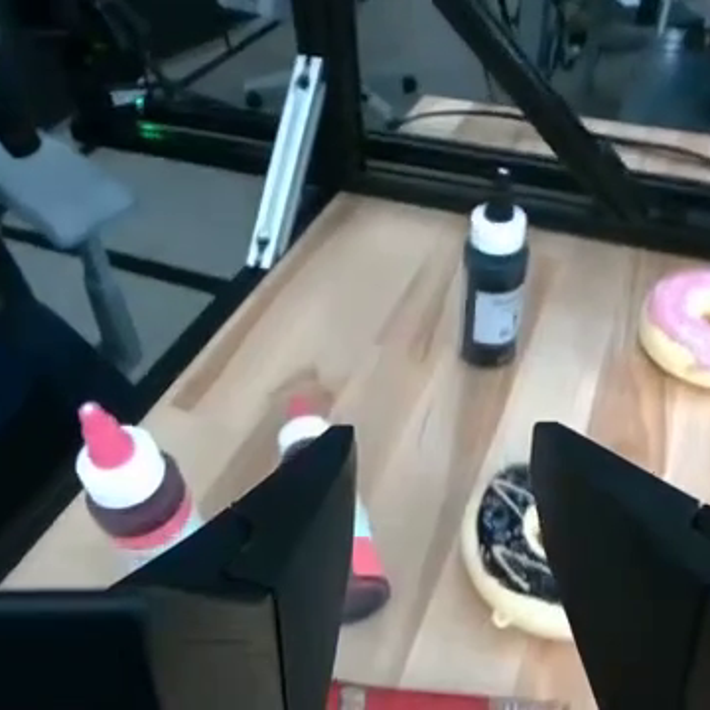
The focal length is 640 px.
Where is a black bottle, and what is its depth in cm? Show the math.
Pixel: (499, 217)
Endpoints: (466, 266), (525, 268)
Apparent size = √((525 - 466)² + (268 - 266)²) = 59 px
Real size ≈ 3.0 cm
Distance = focal length · real size / apparent size = 640 · 3.0 / 59 = 32.5 cm
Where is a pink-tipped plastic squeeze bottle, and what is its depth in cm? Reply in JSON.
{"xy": [139, 501], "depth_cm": 22.5}
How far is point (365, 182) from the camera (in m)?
0.508
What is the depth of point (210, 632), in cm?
4.2
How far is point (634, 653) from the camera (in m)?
0.073
